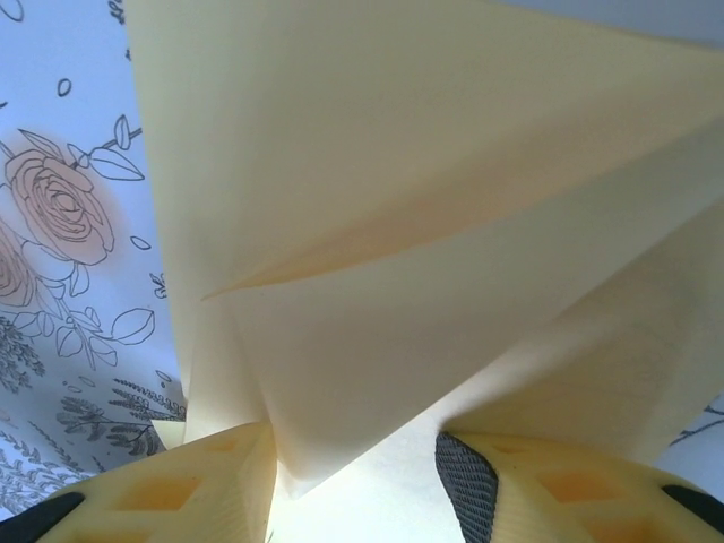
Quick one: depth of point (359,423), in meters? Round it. From where the picture was taken, point (359,423) is about 0.09 meters away.
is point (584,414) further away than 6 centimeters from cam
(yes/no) yes
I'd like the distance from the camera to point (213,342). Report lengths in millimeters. Point (213,342) has a depth from the camera of 94 millimeters.
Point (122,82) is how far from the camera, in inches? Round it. Along the camera's viewing axis, point (122,82) is 3 inches out.
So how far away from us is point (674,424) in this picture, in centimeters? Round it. Along the camera's viewing axis, point (674,424) is 7 centimeters out.
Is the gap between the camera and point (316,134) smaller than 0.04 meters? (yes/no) no
